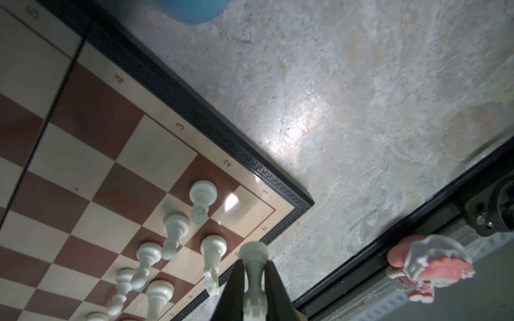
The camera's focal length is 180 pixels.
Longest side of the pink kitty figurine — how long? Use a full sentence.
Measured along its longest side, the pink kitty figurine is about 6.4 cm.

depth of the pink kitty figurine
Use a full sentence.
Relative to the camera, the pink kitty figurine sits at a depth of 13.9 cm.

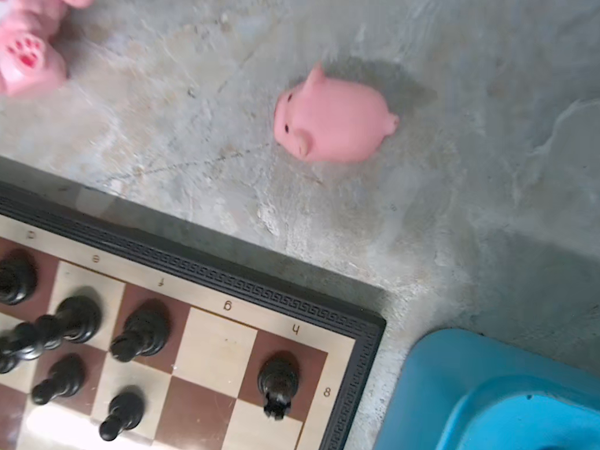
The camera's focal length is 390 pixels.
depth of the pink pig at column 332, row 118
Use a full sentence.
Relative to the camera, the pink pig at column 332, row 118 sits at a depth of 15.0 cm.

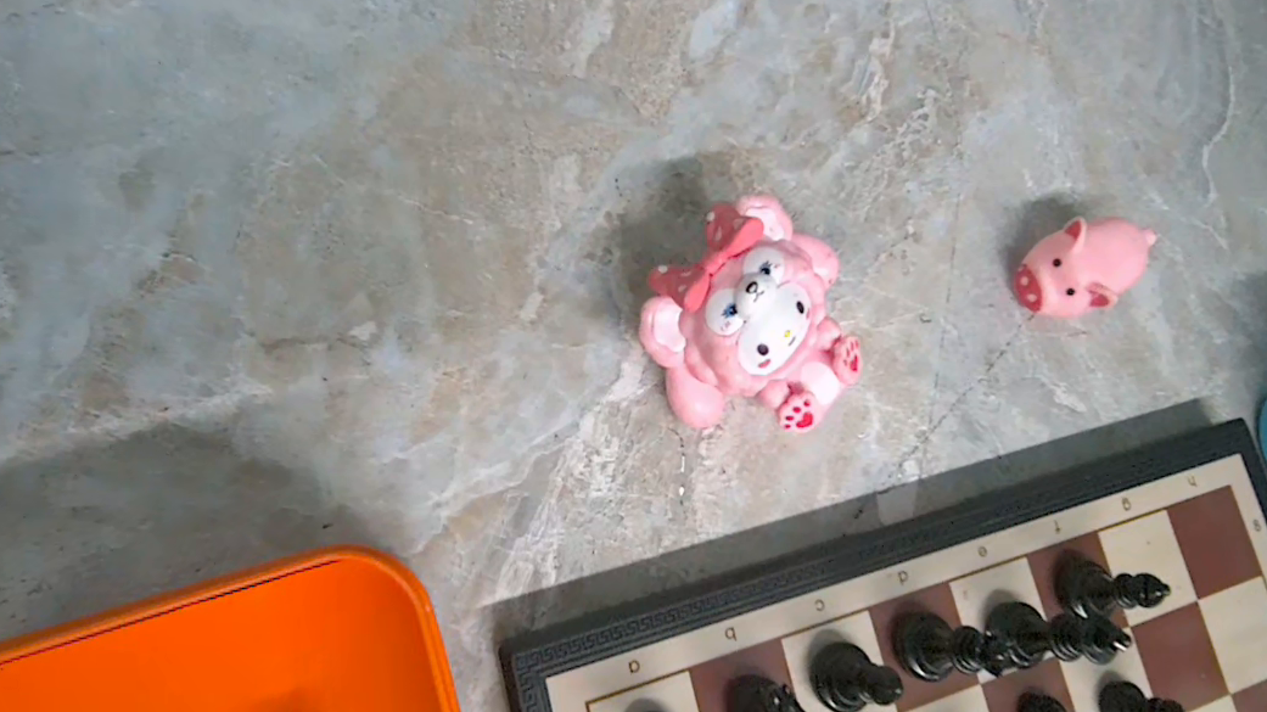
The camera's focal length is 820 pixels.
depth of the pink figurine at column 736, row 328
Use a full sentence.
Relative to the camera, the pink figurine at column 736, row 328 sits at a depth of 24.5 cm.

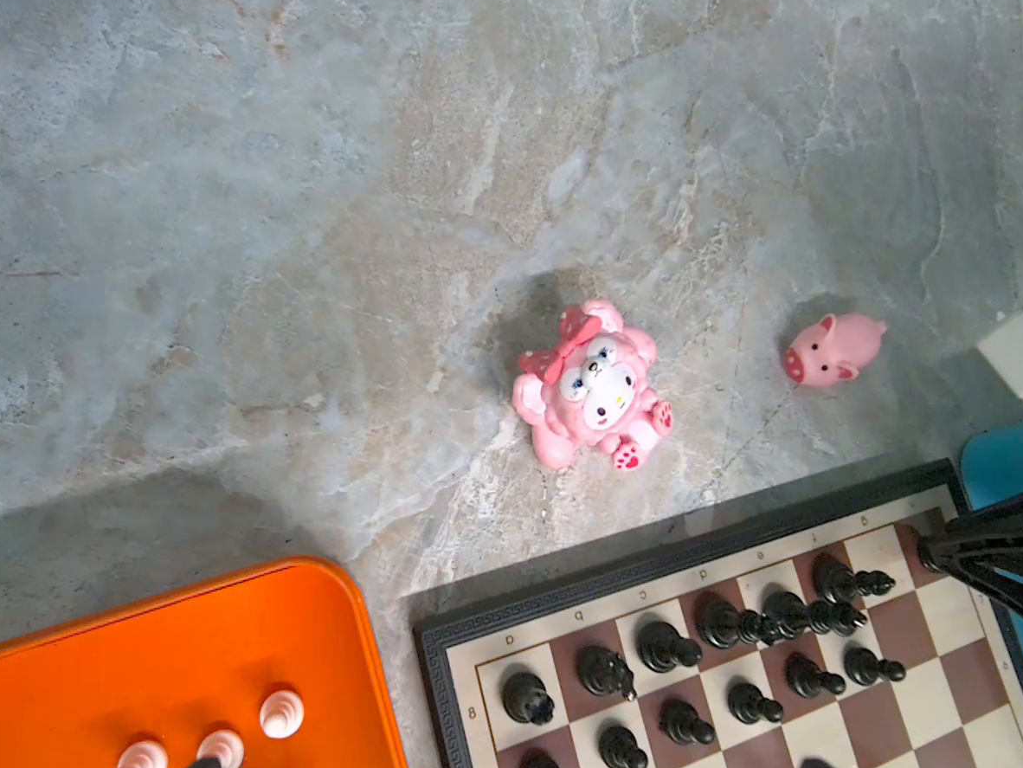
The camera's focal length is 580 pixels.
depth of the pink figurine at column 586, row 398
Use a full sentence.
Relative to the camera, the pink figurine at column 586, row 398 sits at a depth of 24.2 cm.

